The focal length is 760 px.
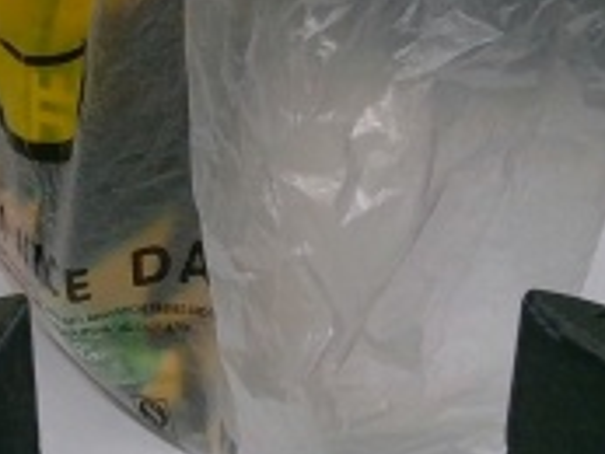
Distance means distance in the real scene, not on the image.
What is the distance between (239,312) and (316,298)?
20 millimetres

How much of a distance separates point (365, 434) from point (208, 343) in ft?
0.217

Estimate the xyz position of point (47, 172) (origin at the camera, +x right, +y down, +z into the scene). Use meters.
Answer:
(-0.077, -0.016, 0.223)

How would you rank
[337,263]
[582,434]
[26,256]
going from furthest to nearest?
[26,256] → [337,263] → [582,434]

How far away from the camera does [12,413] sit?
81mm

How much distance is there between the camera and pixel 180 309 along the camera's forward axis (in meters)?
0.237

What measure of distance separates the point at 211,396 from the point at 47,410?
0.073m

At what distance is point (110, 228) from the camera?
8.76 inches

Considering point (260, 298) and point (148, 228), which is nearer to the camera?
point (260, 298)

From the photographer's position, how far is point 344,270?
0.178m

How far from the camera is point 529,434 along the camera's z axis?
0.095 m

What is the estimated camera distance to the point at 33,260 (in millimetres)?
245

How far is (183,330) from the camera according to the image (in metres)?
0.242

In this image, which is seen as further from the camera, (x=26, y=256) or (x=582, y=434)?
(x=26, y=256)

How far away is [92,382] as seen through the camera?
0.289 m

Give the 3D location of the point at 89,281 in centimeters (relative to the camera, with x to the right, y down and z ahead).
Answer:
(-6.7, 1.7, 23.2)

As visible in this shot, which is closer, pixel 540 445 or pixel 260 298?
pixel 540 445

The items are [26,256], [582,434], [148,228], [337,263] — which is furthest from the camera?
[26,256]

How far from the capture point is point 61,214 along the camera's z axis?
225 millimetres

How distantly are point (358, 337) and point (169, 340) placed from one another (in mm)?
82

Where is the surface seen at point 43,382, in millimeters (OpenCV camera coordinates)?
(-103, 62, 288)

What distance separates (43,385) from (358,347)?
156 mm

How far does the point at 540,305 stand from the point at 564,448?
0.056ft
